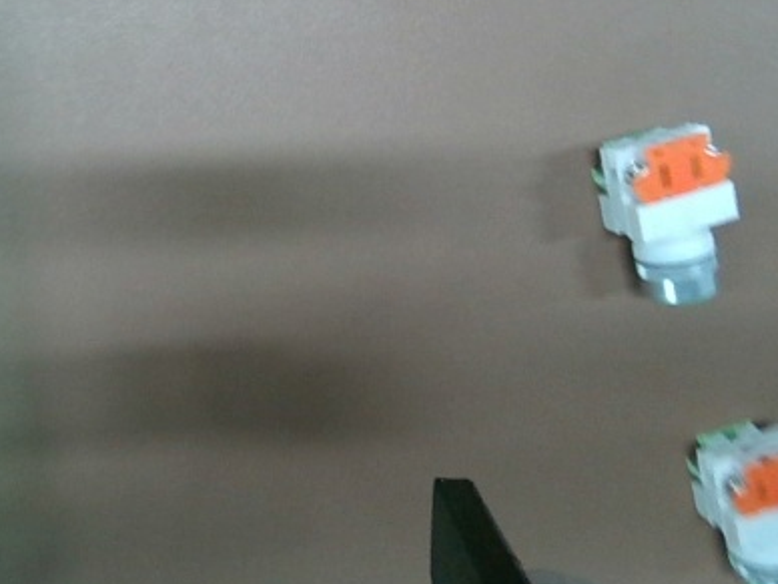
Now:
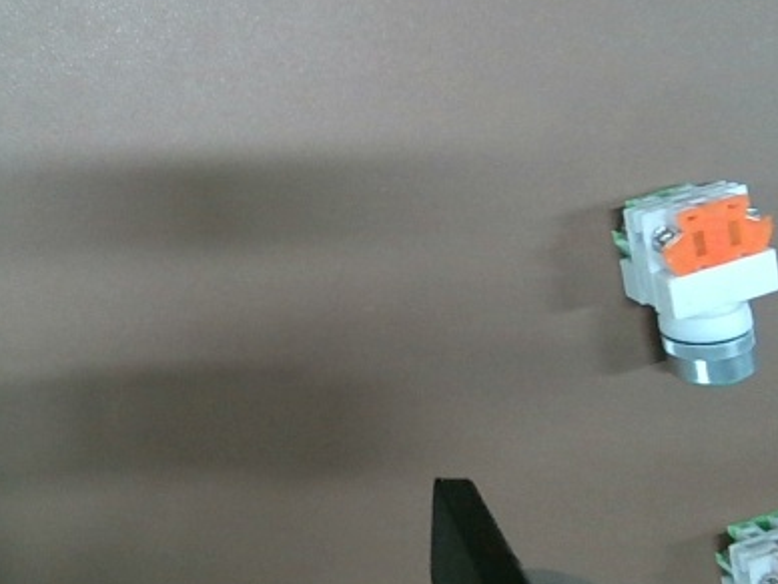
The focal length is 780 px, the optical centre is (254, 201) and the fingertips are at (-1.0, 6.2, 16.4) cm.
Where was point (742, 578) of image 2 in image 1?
[708, 481]
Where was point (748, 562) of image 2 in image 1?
[714, 465]
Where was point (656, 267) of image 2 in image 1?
[628, 199]
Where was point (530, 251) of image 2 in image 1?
[518, 189]
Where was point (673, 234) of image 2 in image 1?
[641, 168]
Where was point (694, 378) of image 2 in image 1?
[664, 298]
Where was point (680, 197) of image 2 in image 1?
[651, 137]
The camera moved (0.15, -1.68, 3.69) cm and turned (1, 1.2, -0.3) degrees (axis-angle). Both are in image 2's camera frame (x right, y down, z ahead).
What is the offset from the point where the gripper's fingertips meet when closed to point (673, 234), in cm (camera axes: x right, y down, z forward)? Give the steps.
Match in image 1: (641, 168)
Lens distortion: small
Corrected for the turn = (641, 168) rotated by (-1, -1.2, 0.3) degrees = (621, 184)
Shift in x = 621 − 673 = -52 px
Pixels from centre = 621 − 254 = 367 px
Depth = (focal length × move right − pixels from centre × move ahead) ÷ shift = (780 × 0.15 − 367 × 3.69) ÷ (-52) = (117 − 1354.23) ÷ (-52) = -1237.23 ÷ (-52) = 23.8 cm
Right of the camera = (x − centre x) × depth ÷ focal length = (673 − 254) × 23.8 ÷ 780 = 12.8 cm
Down from the camera = (y − centre y) × depth ÷ focal length = (234 − 201) × 23.8 ÷ 780 = 1.0 cm
Offset = (right, down, depth) − fingertips = (12.8, 1.0, 23.8) − (-1.0, 6.2, 16.4) = (13.8, -5.2, 7.4) cm
If I closed now, would that point be between the fingertips? no
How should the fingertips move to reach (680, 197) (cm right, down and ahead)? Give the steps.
Match in image 1: (651, 137)
Lens distortion: small
Corrected for the turn = (651, 137) rotated by (-1, -1.2, 0.3) degrees = (630, 153)
Shift in x = 630 − 680 = -50 px
Pixels from centre = 630 − 254 = 376 px
Depth = (focal length × move right − pixels from centre × move ahead) ÷ shift = (780 × 0.15 − 376 × 3.69) ÷ (-50) = (117 − 1387.44) ÷ (-50) = -1270.44 ÷ (-50) = 25.4 cm
Right of the camera = (x − centre x) × depth ÷ focal length = (680 − 254) × 25.4 ÷ 780 = 13.9 cm
Down from the camera = (y − centre y) × depth ÷ focal length = (197 − 201) × 25.4 ÷ 780 = -0.1 cm
Offset = (right, down, depth) − fingertips = (13.9, -0.1, 25.4) − (-1.0, 6.2, 16.4) = (14.9, -6.3, 9.0) cm
If I closed now, would that point be between the fingertips? no
